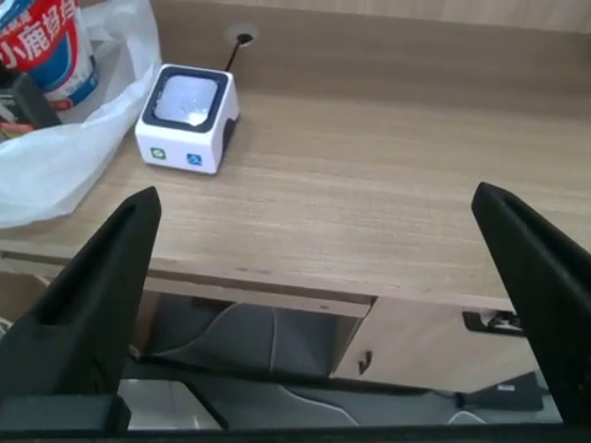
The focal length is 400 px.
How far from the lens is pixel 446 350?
0.68m

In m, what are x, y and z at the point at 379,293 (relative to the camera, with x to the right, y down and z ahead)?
(0.092, 0.078, 0.441)

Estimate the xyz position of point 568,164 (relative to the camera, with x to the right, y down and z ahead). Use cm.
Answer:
(35.5, -7.5, 52.8)

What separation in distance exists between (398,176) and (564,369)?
0.43m

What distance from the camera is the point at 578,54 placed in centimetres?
64.3

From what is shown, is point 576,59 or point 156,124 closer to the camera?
point 156,124

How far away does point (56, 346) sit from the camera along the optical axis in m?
0.07

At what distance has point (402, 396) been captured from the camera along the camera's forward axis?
108.5 centimetres

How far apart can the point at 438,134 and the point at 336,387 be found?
78.3 cm

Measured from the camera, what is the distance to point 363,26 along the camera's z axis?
0.66m

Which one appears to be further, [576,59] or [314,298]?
[576,59]

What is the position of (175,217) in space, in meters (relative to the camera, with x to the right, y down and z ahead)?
(-0.137, -0.006, 0.456)

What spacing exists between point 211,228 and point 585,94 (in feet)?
1.90

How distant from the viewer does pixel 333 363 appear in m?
1.00

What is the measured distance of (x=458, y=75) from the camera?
0.61 m

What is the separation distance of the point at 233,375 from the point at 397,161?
75.4cm

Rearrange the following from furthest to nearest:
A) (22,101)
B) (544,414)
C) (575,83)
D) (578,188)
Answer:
(544,414)
(575,83)
(578,188)
(22,101)

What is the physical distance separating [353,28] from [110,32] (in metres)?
0.38

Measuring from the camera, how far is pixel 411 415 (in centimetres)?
106.3

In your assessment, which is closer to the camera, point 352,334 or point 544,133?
point 544,133

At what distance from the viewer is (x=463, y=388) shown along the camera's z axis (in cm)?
90.7

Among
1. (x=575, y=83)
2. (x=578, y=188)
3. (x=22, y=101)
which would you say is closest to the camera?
(x=22, y=101)

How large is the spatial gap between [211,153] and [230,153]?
5.2 cm
